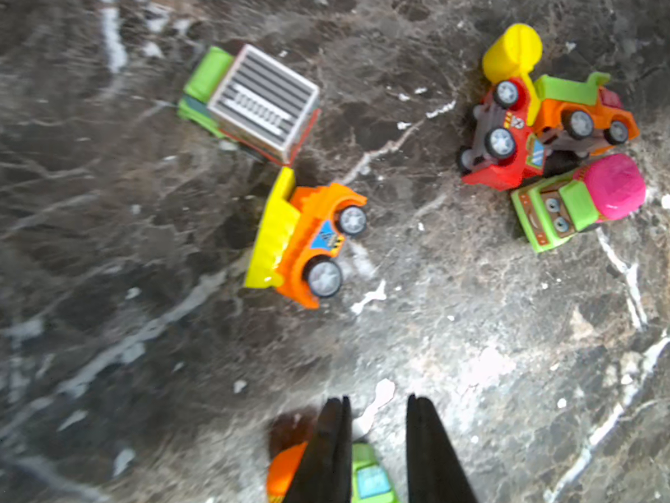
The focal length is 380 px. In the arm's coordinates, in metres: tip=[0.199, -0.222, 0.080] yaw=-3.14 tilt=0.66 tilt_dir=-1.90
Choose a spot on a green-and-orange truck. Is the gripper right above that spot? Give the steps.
Green-and-orange truck: pixel (372, 485)
Where the gripper would land: (340, 351)
Gap right in the image ~ 0.009 m
Gap up in the image ~ -0.039 m
Image right, in the arm's axes = (cos(yaw), sin(yaw)) = (cos(-3.14), sin(-3.14)) = (-1.000, -0.002)
Image up, in the arm's axes = (-sin(yaw), cos(yaw)) = (0.002, -1.000)
Move = gap right * image right + gap up * image up = 0.009 * (-1.000, -0.002) + (-0.039) * (0.002, -1.000) = (-0.009, 0.039) m
Goal = tip + move = (0.199, -0.222) + (-0.009, 0.039) = (0.190, -0.183) m
Length of the move = sqrt((-0.009)**2 + 0.039**2) = 0.040 m
Lined up (within 0.02 m)? 0.040 >= 0.02, so no
